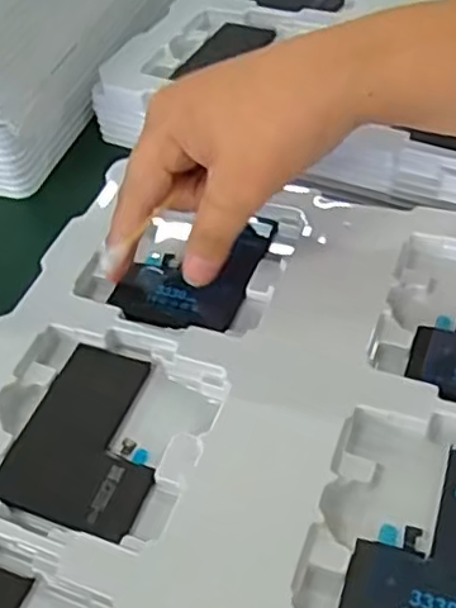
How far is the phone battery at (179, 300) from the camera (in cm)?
35.8
